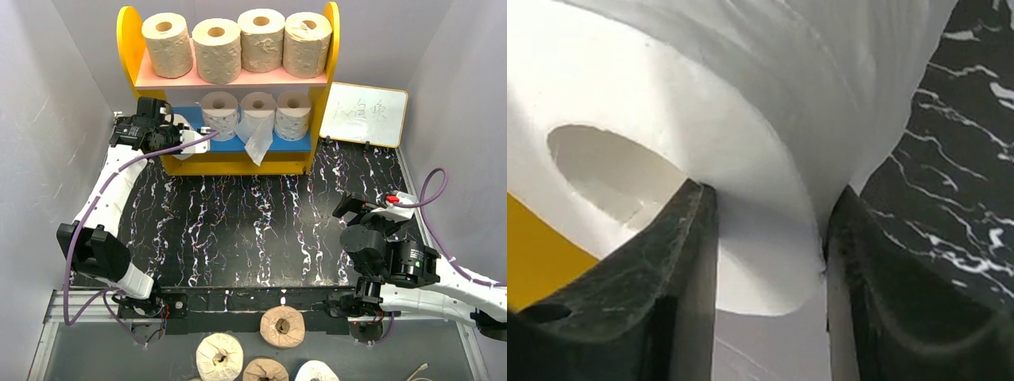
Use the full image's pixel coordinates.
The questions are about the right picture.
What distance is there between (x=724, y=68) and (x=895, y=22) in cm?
5.4

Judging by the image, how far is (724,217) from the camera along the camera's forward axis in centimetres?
13.9

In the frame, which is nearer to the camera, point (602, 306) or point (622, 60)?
point (602, 306)

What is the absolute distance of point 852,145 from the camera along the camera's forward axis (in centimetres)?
13.6

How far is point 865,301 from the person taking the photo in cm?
8.4

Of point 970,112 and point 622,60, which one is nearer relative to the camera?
point 622,60

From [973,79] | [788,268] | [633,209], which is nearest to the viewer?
[788,268]

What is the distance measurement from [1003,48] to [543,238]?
0.860ft

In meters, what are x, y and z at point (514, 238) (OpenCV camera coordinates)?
(-0.080, 0.015, 0.214)

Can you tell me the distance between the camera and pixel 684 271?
95mm

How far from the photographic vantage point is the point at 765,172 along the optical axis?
122 mm

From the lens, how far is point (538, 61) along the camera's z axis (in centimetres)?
11.9

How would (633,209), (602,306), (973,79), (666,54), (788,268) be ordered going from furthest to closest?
(973,79)
(633,209)
(788,268)
(666,54)
(602,306)

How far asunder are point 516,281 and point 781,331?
0.353 meters

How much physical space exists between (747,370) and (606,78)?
0.422 m

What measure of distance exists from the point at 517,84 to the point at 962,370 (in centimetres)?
10.8

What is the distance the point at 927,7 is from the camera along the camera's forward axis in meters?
0.155

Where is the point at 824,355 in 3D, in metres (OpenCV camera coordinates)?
(0.050, 0.127, 0.516)

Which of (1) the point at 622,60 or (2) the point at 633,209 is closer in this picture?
(1) the point at 622,60

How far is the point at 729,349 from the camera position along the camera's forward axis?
20.51 inches

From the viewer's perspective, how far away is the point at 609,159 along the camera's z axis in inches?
6.35

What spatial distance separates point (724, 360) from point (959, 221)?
0.687 ft

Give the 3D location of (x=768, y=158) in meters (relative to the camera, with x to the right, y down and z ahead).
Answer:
(0.002, -0.006, 0.119)
